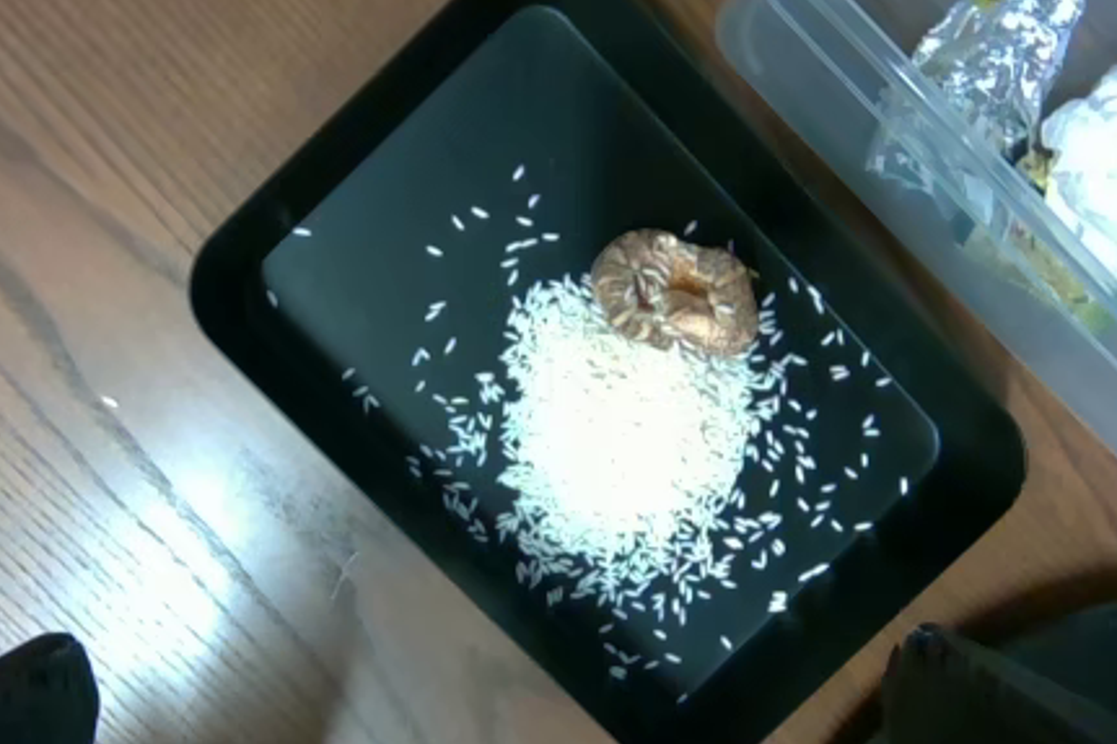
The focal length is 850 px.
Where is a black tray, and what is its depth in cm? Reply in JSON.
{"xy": [542, 99], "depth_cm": 32.2}
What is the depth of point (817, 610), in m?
0.342
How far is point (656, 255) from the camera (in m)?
0.316
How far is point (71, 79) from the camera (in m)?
0.318
